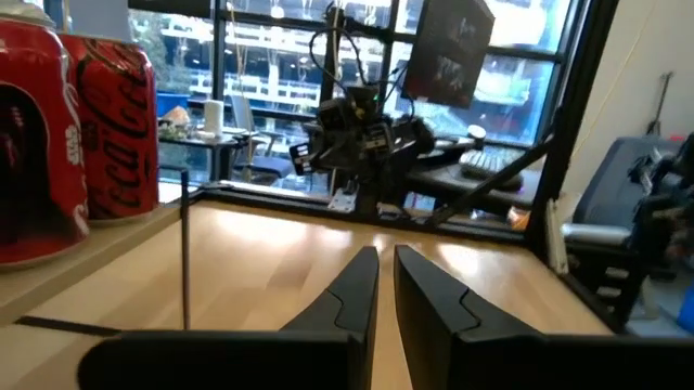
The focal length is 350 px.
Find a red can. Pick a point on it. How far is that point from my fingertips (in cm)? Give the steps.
Where the fingertips would meet: at (382, 260), depth ≈ 11.0 cm
Red can: at (112, 74), depth ≈ 21.2 cm
Forward = object depth - fingertip depth = 21.2 - 11.0 = 10.2 cm
Right of the fingertips ≈ -15.5 cm
Down from the fingertips ≈ -9.5 cm
Total distance = sqrt(forward^2 + right^2 + down^2) = sqrt(10.2^2 + (-15.5)^2 + (-9.5)^2) = 20.8 cm
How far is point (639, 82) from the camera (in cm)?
301.4
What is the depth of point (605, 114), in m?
3.076
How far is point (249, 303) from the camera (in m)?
0.427
